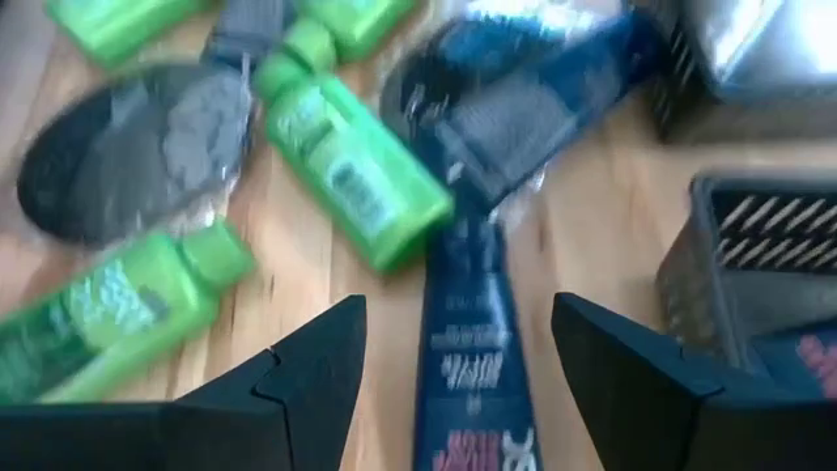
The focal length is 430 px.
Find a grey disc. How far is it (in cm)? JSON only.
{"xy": [131, 149], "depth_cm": 17.4}
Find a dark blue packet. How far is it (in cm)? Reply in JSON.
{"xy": [525, 90], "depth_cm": 16.3}
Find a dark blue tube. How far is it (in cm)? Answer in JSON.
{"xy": [466, 366], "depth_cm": 13.3}
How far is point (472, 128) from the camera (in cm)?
16.4
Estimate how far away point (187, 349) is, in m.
0.153
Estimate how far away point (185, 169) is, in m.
0.172
